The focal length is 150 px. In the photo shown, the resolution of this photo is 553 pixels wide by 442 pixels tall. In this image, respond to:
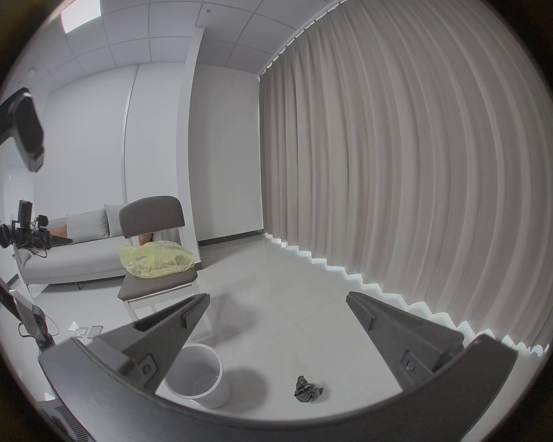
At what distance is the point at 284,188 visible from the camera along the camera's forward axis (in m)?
1.906

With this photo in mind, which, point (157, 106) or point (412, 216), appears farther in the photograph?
point (157, 106)

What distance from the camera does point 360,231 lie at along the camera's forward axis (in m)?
1.116

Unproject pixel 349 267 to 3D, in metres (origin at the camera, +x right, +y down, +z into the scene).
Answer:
(0.651, 0.406, 1.205)

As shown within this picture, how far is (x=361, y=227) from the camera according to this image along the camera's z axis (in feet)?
3.641

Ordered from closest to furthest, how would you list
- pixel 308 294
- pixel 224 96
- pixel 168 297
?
pixel 168 297
pixel 308 294
pixel 224 96

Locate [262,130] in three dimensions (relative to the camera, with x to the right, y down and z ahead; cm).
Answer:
(-21.1, -146.8, 218.0)

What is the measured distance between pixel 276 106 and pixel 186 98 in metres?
1.230

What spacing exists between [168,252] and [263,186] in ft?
6.448

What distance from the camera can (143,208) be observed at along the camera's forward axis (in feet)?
2.259

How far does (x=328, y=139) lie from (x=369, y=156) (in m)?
0.429

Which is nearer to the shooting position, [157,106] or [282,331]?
[282,331]

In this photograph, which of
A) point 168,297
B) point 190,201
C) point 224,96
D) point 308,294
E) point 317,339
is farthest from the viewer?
point 224,96

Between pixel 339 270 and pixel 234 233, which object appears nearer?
pixel 339 270

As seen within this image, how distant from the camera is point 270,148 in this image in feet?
6.778

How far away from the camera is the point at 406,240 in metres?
0.782

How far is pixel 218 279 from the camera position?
130.3cm

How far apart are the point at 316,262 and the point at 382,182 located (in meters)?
1.046

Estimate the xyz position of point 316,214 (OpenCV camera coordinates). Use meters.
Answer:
(0.412, -0.075, 1.483)

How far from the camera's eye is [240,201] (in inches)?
90.88

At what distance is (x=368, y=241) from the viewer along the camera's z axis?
41.07 inches

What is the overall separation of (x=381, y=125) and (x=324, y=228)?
1030mm

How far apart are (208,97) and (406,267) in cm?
305.9
